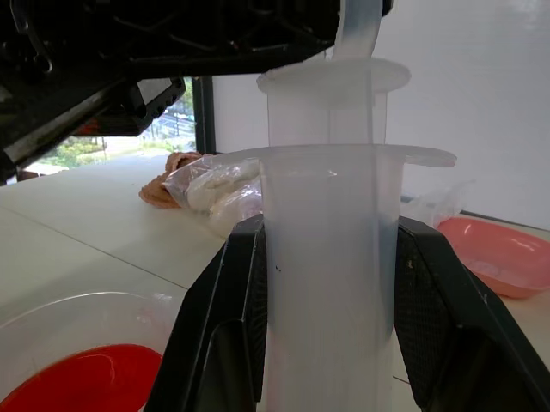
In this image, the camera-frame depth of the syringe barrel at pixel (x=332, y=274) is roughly 81 millimeters.
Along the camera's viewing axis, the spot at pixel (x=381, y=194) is 78 millimeters out.
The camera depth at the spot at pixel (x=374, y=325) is 82 millimeters.
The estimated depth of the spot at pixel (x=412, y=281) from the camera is 71 millimeters.
